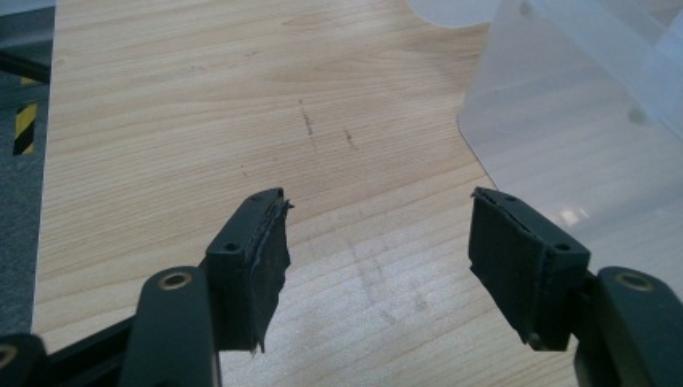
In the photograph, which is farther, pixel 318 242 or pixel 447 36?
pixel 447 36

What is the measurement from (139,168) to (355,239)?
0.129 metres

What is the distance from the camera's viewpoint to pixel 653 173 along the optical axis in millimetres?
113

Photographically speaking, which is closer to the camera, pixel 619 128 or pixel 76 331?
pixel 619 128

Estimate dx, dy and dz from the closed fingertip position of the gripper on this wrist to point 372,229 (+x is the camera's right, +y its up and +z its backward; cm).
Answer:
(0.6, -1.1, -6.6)

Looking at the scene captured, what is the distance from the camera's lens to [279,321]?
0.156 m

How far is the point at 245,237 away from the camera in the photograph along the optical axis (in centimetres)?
7.5

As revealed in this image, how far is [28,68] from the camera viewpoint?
962 mm

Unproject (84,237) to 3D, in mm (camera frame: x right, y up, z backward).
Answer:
(-131, -23, -176)

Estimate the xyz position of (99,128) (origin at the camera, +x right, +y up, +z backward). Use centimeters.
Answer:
(-14.8, 3.9, -21.1)

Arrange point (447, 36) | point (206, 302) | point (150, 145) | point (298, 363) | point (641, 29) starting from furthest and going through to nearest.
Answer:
point (447, 36) > point (150, 145) > point (298, 363) > point (641, 29) > point (206, 302)

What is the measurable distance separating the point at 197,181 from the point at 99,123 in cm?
8.0

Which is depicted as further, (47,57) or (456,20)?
(47,57)

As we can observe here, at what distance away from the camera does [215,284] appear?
7.1cm

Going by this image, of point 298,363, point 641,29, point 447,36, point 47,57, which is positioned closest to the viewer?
point 641,29

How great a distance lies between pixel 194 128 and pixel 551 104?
7.44 inches

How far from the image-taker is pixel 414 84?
23.1 cm

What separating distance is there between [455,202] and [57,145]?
9.08 inches

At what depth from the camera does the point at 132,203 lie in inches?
7.31

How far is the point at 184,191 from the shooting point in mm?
190

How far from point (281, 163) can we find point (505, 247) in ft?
0.457

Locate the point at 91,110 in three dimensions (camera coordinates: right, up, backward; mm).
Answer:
(-158, 52, -217)

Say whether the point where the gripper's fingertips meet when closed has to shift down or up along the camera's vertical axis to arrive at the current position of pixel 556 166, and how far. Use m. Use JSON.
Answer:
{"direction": "up", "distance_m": 0.019}

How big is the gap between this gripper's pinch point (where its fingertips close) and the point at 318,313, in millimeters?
68

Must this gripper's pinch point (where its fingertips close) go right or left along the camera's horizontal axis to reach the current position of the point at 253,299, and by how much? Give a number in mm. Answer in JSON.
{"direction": "left", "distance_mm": 28}

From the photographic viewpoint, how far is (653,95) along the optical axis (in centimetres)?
10.1

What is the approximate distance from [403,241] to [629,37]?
0.376ft
